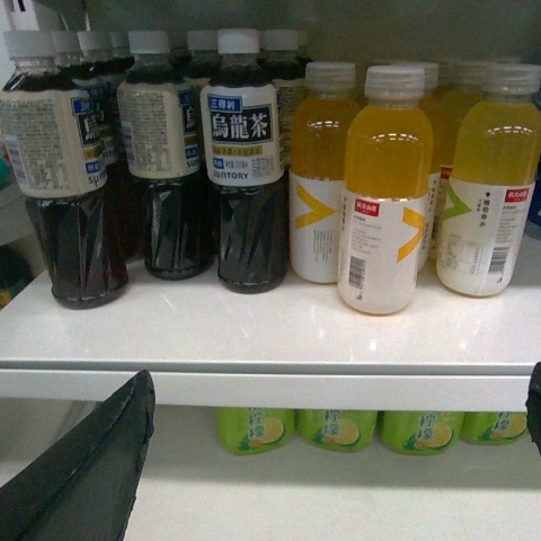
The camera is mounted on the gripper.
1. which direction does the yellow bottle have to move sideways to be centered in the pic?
Left.
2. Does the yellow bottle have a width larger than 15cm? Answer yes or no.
No.
